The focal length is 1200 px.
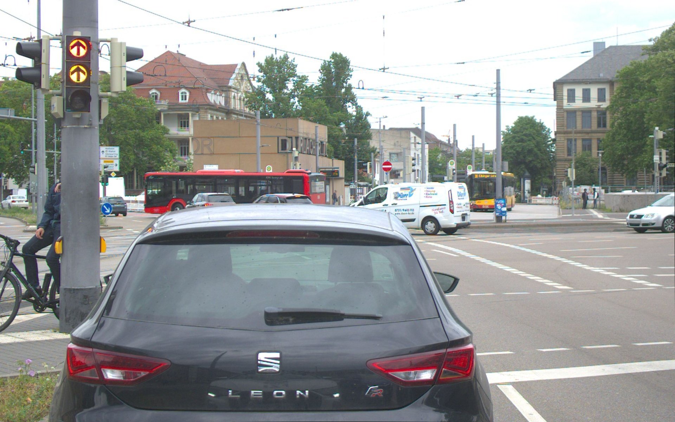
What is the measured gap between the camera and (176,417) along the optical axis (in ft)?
13.8

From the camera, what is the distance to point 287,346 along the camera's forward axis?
4.26 metres

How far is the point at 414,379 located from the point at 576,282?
1833 centimetres

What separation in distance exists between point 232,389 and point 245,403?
75 millimetres

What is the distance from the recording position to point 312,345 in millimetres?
4257

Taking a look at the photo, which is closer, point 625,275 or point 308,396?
point 308,396

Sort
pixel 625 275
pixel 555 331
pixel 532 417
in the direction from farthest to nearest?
1. pixel 625 275
2. pixel 555 331
3. pixel 532 417

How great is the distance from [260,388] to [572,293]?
1614cm

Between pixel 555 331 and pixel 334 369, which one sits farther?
pixel 555 331

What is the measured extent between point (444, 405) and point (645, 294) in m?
16.1

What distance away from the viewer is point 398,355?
170 inches

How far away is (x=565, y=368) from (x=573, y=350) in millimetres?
1258

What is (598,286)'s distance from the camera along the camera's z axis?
21174 millimetres

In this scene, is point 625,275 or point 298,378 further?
point 625,275

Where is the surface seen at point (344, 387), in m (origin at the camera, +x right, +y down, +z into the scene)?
(0.03, 0.62, 4.19)

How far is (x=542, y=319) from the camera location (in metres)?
15.4

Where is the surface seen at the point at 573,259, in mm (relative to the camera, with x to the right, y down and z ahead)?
(5572, 1220, 28146)

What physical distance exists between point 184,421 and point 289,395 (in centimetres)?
38

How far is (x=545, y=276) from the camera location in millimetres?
22923

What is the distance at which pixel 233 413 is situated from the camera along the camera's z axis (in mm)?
4148

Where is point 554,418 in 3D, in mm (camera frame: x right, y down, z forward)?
(1508, 1451, 8302)

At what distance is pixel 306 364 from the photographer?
4210 mm

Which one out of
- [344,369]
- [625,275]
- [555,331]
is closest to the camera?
[344,369]
